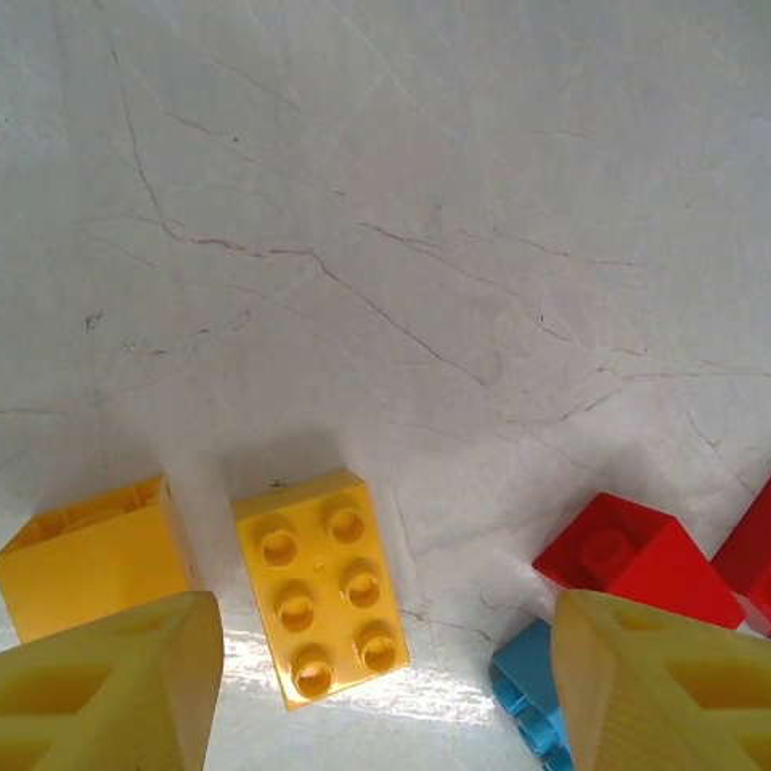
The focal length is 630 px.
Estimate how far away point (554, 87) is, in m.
0.18
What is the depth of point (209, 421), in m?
0.16
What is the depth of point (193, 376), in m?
0.15
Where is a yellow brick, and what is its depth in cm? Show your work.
Position in the image: (322, 585)
Opposite edges: (295, 485), (351, 686)
Apparent span = √((351 − 295)² + (686 − 485)²) = 209 px
Actual span ≈ 4.9 cm
Depth = focal length × actual span ÷ apparent span = 630 × 4.9 ÷ 209 = 14.8 cm
